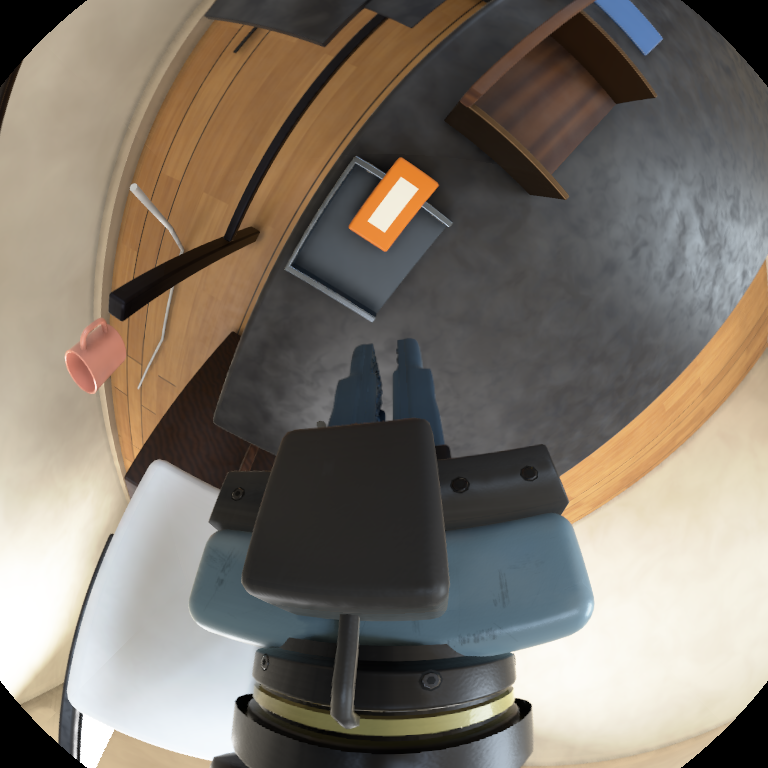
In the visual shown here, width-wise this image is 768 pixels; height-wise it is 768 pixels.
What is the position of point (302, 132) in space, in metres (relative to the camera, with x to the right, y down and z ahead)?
(-0.271, -0.835, 0.692)

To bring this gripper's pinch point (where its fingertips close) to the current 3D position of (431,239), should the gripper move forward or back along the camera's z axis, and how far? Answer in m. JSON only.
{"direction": "forward", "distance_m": 0.127}

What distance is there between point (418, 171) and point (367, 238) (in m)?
0.09

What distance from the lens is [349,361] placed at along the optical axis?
1.291 feet

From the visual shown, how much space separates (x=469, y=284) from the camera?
0.32 meters

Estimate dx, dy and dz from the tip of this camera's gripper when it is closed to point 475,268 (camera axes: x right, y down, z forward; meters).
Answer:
(0.103, -0.123, 0.152)

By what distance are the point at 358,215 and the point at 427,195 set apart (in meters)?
0.07

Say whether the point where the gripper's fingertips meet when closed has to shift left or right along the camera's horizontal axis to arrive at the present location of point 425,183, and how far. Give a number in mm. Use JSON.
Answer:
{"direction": "right", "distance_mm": 37}

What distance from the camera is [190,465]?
2.264 feet

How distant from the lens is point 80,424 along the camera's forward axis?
1170mm

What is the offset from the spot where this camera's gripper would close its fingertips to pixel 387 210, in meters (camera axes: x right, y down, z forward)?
(0.001, -0.160, 0.096)

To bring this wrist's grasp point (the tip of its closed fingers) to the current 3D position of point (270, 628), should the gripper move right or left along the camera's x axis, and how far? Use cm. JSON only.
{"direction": "left", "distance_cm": 2.6}

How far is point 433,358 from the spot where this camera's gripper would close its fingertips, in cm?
23.9

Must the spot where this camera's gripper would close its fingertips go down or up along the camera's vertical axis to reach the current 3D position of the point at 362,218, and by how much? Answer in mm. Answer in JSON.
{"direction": "up", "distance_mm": 154}

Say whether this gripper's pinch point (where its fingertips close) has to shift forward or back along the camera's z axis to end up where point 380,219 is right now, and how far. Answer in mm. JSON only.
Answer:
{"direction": "forward", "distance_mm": 102}

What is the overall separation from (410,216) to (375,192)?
43 mm

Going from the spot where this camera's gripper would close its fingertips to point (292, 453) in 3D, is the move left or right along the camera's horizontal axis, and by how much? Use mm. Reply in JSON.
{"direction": "left", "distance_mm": 20}

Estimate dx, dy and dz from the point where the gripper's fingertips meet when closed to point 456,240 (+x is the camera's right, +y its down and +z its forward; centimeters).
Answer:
(7.8, -14.8, 13.3)

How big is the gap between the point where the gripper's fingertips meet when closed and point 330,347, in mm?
238

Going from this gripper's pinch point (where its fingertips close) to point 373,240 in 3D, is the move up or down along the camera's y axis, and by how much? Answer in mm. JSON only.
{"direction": "up", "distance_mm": 135}
